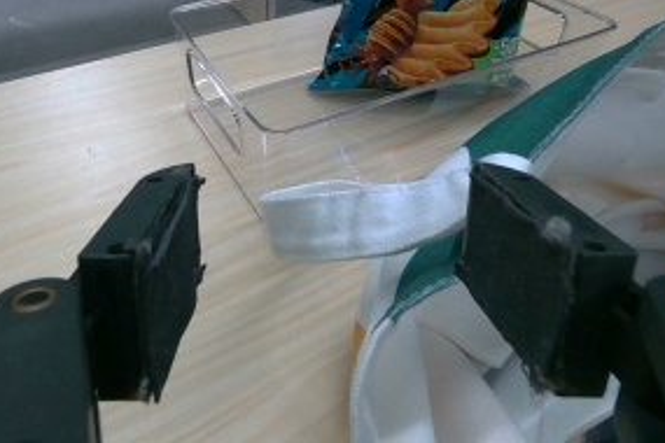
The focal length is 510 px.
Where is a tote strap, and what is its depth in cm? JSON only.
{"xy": [337, 220], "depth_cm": 17.2}
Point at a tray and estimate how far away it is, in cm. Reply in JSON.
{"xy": [292, 136], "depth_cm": 24.5}
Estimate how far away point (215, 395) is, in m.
0.223
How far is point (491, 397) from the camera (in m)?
0.196
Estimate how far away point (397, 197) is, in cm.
16.3
